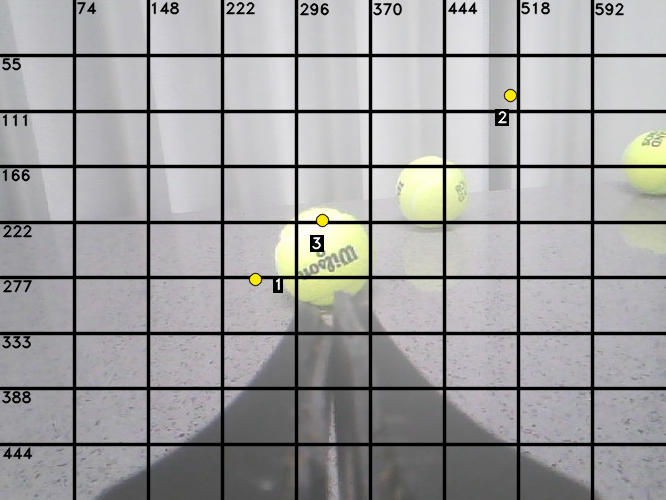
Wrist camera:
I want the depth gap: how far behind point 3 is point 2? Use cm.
26.2 cm.
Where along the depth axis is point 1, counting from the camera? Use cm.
46.1 cm.
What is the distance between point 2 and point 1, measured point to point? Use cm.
38.3 cm.
